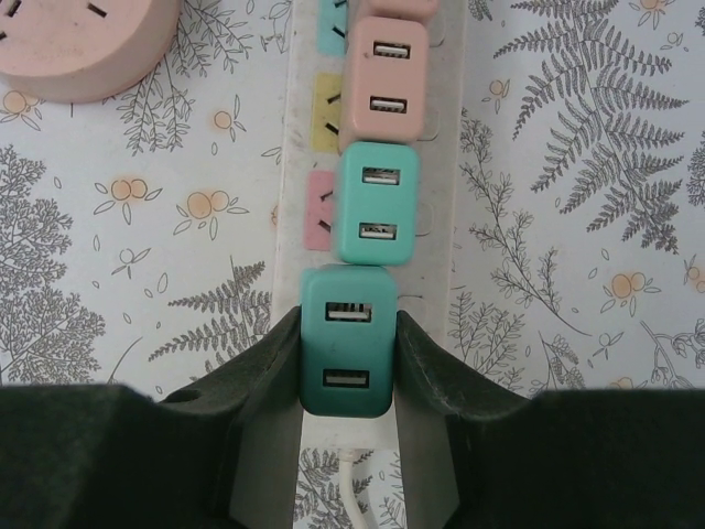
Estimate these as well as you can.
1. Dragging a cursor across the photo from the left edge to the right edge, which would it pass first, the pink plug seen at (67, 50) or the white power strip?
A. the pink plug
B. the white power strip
A.
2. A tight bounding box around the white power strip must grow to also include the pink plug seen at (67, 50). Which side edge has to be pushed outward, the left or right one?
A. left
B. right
A.
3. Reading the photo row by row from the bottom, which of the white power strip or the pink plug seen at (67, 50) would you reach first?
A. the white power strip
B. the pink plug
A.
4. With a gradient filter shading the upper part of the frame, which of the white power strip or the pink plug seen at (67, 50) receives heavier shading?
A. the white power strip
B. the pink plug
B.
